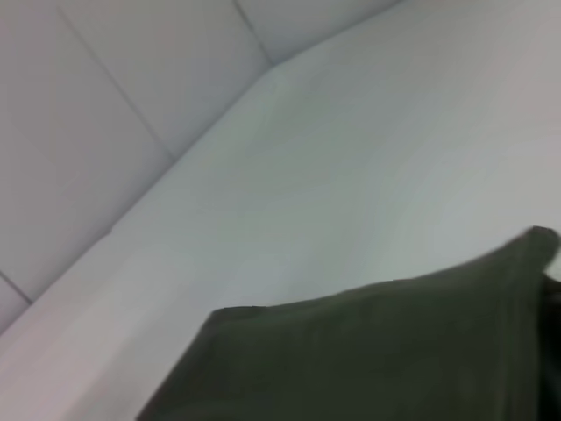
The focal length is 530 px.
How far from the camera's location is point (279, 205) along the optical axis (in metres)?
0.59

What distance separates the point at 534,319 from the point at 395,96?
1.439 feet

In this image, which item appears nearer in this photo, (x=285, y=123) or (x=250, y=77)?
(x=285, y=123)

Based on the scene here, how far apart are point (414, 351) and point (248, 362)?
0.426 feet

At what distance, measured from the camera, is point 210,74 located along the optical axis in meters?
1.19

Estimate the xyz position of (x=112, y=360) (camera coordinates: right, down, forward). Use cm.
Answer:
(-16.8, 14.4, 52.1)

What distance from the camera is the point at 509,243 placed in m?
0.33

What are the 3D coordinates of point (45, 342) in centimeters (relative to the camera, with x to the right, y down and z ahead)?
(-30.5, 16.4, 68.1)

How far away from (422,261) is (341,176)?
21.0 cm

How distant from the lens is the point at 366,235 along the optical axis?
434 millimetres

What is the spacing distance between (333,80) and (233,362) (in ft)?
1.99

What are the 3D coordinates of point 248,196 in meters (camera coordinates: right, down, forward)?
(-0.047, -0.022, 0.677)

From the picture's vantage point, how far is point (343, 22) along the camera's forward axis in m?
1.12

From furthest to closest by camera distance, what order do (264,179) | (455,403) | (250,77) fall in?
1. (250,77)
2. (264,179)
3. (455,403)

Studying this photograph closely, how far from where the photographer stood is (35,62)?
0.92m

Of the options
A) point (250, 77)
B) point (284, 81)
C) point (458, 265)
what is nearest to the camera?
point (458, 265)

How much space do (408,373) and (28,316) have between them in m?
0.69

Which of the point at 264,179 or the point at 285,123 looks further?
the point at 285,123

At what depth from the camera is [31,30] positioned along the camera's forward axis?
3.032 ft

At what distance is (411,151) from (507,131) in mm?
94

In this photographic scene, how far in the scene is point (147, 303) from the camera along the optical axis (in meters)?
0.59

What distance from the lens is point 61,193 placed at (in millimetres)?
922

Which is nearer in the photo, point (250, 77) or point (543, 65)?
point (543, 65)
